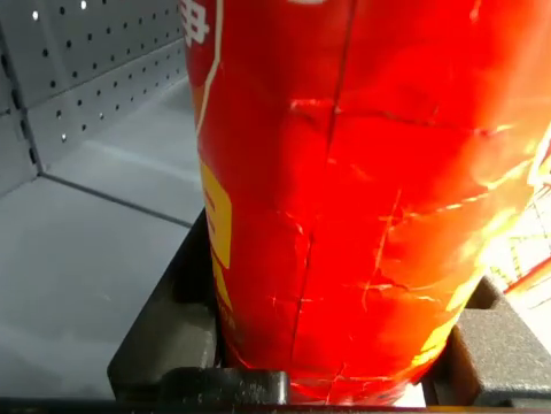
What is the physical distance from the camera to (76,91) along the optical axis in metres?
0.31

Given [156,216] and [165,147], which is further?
[165,147]

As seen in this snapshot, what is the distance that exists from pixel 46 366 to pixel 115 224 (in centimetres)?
10.6

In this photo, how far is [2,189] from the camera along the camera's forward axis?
0.27 m

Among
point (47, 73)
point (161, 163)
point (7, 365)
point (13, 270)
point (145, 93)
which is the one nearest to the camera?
point (7, 365)

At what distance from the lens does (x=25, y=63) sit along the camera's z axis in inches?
10.43

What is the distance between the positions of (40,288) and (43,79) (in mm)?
151

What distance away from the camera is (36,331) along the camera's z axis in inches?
8.19

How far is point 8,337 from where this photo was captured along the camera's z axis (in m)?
0.20

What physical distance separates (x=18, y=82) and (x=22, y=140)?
42 millimetres

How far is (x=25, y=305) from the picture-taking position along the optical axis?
219 millimetres

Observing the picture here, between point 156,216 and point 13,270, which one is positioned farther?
point 156,216

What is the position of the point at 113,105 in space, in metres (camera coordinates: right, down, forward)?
(-0.154, -0.096, 0.368)

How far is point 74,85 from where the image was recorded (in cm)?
31.1

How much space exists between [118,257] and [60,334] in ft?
0.20

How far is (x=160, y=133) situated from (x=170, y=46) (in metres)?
0.12

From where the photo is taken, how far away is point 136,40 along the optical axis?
0.38 metres

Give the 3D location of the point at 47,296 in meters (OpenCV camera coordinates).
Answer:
(-0.133, 0.052, 0.225)

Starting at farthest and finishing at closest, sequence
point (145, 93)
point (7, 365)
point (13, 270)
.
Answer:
point (145, 93)
point (13, 270)
point (7, 365)

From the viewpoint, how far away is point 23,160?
0.28 meters

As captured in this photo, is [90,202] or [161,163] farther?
[161,163]

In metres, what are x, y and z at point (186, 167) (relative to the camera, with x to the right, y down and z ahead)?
(-0.080, -0.035, 0.348)
